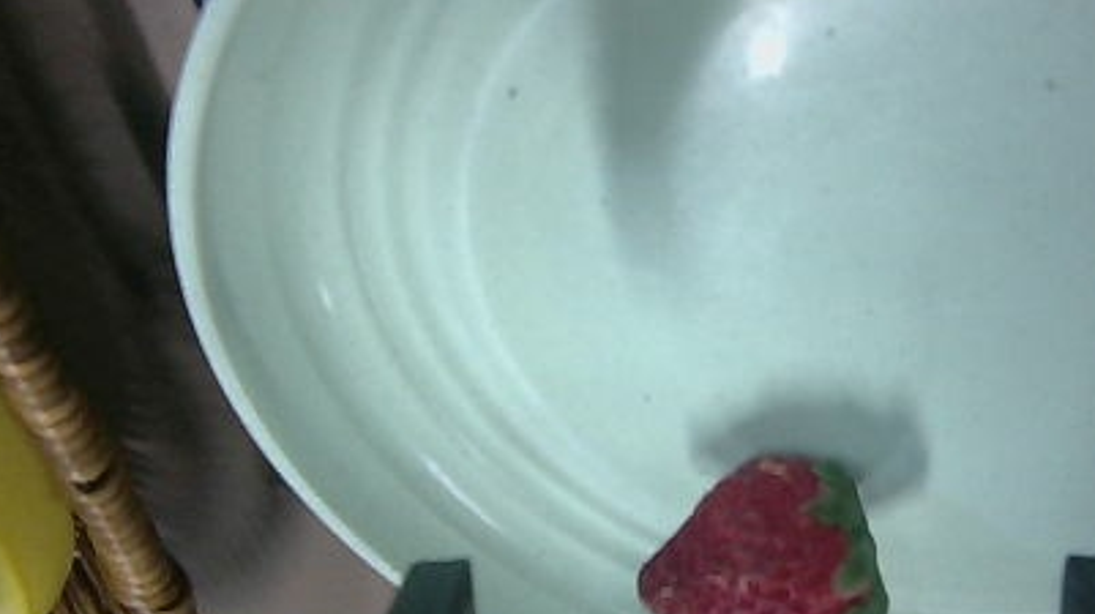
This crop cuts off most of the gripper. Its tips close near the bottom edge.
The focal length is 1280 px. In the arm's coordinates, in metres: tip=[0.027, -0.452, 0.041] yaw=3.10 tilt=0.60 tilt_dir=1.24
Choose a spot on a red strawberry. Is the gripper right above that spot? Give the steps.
Red strawberry: at (774, 571)
Going straight down, the gripper lands at: (807, 382)
Offset right in the picture ≈ -0.001 m
Offset up in the picture ≈ -0.022 m
Picture right, in the arm's axes = (cos(yaw), sin(yaw)) = (cos(3.10), sin(3.10)) = (-0.999, 0.042)
Picture up, in the arm's axes = (-sin(yaw), cos(yaw)) = (-0.042, -0.999)
Move = offset right × picture right + offset up × picture up = -0.001 × (-0.999, 0.042) + (-0.022) × (-0.042, -0.999) = (0.002, 0.022) m
New position = tip + move = (0.027, -0.452) + (0.002, 0.022) = (0.029, -0.430) m
Distance to move = √(0.002² + 0.022²) = 0.022 m
Lined up (within 0.02 m)? 0.022 ≥ 0.02, so no
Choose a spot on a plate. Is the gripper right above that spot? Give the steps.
Plate: at (962, 66)
Going straight down, the gripper lands at: (807, 382)
Offset right in the picture ≈ 0.015 m
Offset up in the picture ≈ 0.058 m
Picture right, in the arm's axes = (cos(yaw), sin(yaw)) = (cos(3.10), sin(3.10)) = (-0.999, 0.042)
Picture up, in the arm's axes = (-sin(yaw), cos(yaw)) = (-0.042, -0.999)
Move = offset right × picture right + offset up × picture up = 0.015 × (-0.999, 0.042) + 0.058 × (-0.042, -0.999) = (-0.017, -0.057) m
New position = tip + move = (0.027, -0.452) + (-0.017, -0.057) = (0.010, -0.509) m
Distance to move = √((-0.017)² + (-0.057)²) = 0.059 m
Lined up (within 0.02 m)? 0.059 ≥ 0.02, so no
